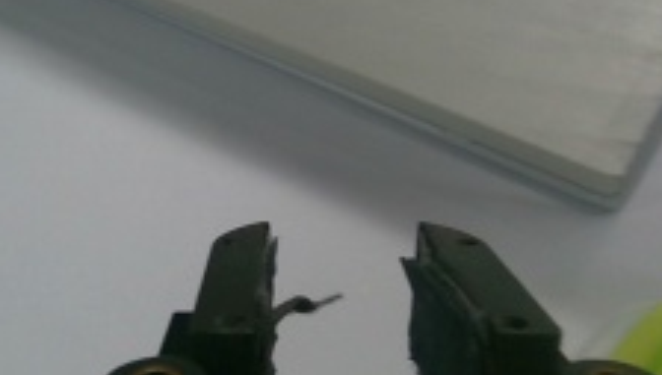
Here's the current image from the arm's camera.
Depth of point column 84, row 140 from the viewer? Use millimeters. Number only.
252
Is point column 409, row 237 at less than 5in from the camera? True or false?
false
